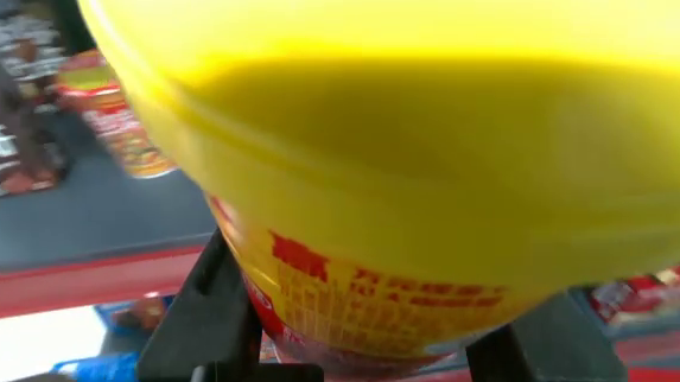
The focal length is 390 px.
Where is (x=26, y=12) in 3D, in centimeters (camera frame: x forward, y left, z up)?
(37.7, 31.3, 17.9)

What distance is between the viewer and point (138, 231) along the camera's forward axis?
32.1 cm

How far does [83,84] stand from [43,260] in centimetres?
14.4

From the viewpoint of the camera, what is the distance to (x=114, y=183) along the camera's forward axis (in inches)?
14.26

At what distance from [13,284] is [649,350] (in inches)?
34.78

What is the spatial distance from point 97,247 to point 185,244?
0.243 ft

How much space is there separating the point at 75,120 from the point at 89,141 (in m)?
0.05

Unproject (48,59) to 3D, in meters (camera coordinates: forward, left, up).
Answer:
(0.408, 0.316, 0.142)

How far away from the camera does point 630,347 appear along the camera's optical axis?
67.1 cm

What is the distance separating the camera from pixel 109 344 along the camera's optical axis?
64.8 cm

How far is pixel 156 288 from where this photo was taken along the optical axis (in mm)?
310

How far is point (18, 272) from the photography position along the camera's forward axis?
291 mm

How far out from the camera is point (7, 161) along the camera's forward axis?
0.33 meters

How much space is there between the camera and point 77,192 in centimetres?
35.4

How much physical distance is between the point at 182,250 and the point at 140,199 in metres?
0.08

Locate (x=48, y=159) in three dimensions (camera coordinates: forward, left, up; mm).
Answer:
(344, 268, 29)

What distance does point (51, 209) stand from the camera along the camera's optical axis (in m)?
0.34

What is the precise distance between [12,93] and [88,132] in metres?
0.10
